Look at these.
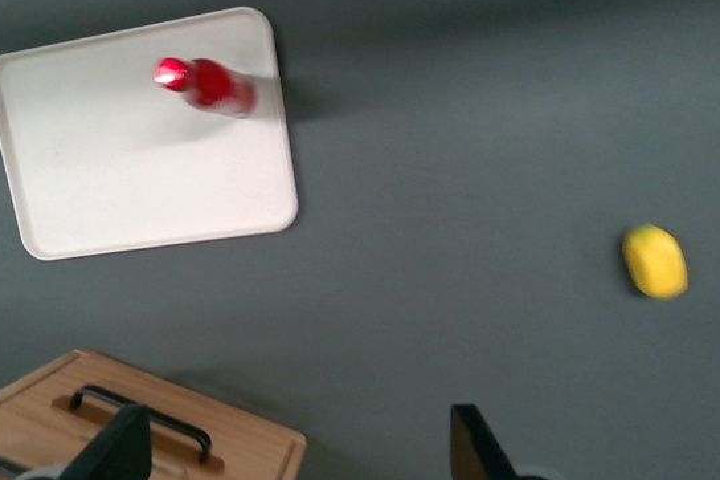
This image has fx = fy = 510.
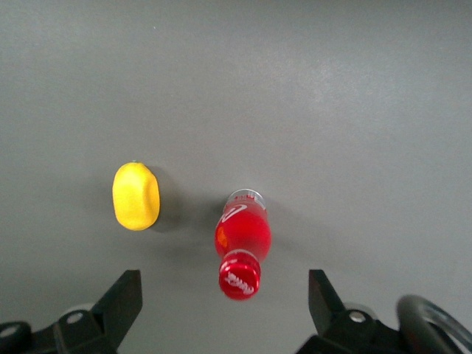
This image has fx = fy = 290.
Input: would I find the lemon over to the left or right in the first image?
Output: right
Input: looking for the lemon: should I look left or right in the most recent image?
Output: left
